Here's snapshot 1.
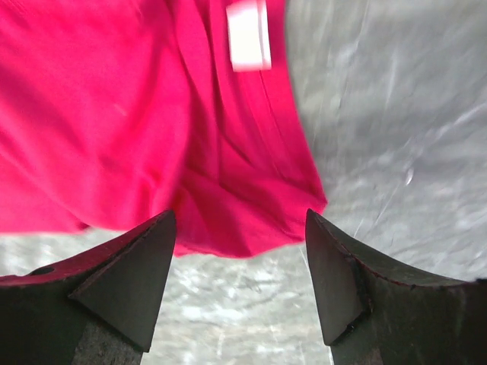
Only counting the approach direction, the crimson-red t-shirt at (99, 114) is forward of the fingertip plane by 2.2 inches.
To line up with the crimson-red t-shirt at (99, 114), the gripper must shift left.
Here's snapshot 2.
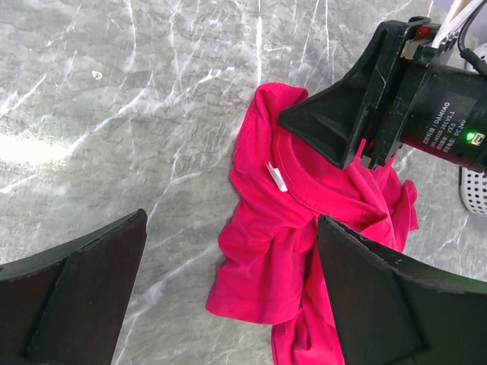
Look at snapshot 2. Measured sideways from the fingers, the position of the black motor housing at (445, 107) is 5.1 inches to the right.
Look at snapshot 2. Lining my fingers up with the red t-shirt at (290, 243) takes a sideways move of 2.0 inches to the right.
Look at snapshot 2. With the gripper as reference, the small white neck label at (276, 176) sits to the right.
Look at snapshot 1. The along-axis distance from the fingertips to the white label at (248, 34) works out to 2.5 inches.
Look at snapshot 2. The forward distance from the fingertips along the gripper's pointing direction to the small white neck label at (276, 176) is 3.9 inches.
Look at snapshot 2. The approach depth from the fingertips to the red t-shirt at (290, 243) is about 2.2 inches.
